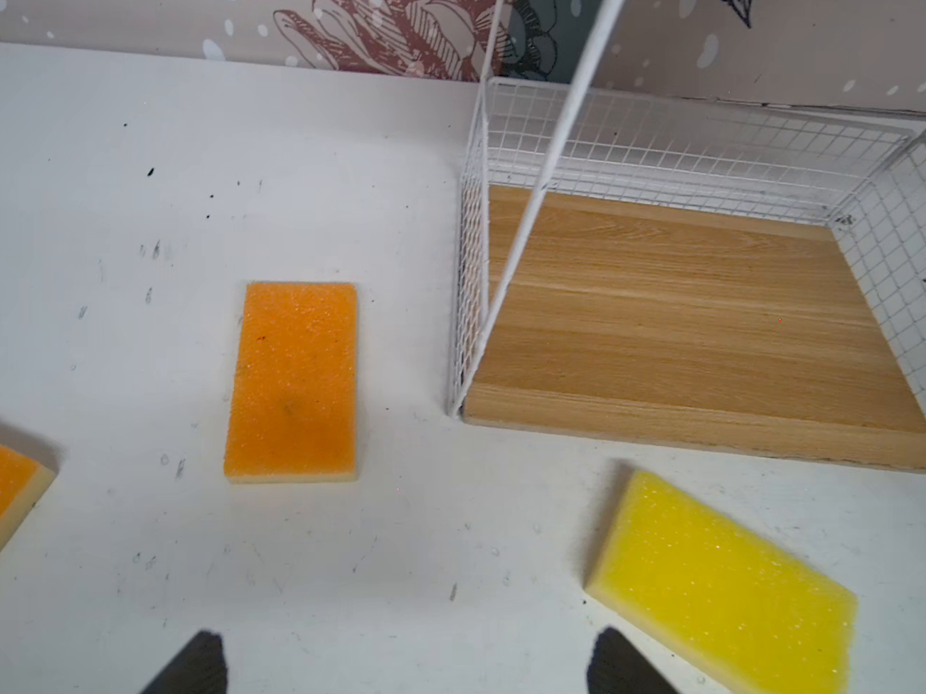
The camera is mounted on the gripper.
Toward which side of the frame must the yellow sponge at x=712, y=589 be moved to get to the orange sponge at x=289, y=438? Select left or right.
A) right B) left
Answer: B
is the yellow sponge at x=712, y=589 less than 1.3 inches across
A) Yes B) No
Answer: B
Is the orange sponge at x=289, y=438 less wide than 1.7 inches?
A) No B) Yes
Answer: A
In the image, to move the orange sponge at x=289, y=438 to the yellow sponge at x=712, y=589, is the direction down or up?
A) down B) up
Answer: A
